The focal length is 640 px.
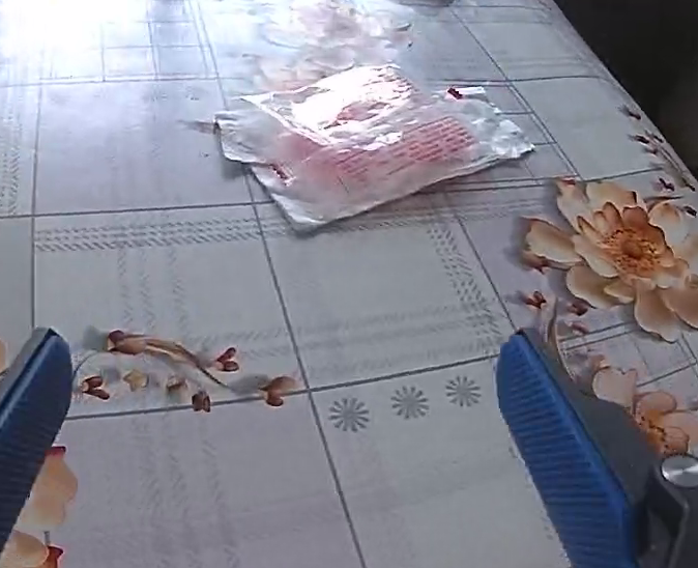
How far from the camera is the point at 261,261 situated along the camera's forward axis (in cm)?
26.6

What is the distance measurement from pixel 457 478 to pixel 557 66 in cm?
32.8

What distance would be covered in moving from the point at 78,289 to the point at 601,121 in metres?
0.34

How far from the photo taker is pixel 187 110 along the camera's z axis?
1.024 ft

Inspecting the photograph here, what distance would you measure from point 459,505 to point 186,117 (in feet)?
0.74

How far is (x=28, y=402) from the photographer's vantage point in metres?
0.09

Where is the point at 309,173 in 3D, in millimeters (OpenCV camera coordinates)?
(-19, -53, 300)

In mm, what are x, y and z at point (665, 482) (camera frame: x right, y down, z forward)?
(43, 28, 76)

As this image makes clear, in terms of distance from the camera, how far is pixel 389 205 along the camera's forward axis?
1.008 feet

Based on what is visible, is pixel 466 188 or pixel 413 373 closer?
pixel 413 373

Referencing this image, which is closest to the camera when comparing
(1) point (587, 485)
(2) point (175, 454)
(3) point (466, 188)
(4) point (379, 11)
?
(1) point (587, 485)

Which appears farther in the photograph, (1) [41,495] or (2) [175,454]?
(2) [175,454]

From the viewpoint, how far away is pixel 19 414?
0.09 metres

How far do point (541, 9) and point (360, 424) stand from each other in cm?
41.7

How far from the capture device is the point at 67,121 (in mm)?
286

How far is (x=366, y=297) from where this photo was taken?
268 mm

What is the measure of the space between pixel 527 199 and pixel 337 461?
187 millimetres

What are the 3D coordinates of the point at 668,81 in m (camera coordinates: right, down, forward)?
(0.712, -0.408, 1.215)

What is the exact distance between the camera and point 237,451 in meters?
0.21

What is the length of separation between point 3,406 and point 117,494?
4.77 inches

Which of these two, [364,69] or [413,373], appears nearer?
[413,373]

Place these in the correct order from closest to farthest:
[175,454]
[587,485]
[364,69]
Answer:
[587,485], [175,454], [364,69]

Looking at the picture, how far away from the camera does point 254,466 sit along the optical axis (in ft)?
0.69
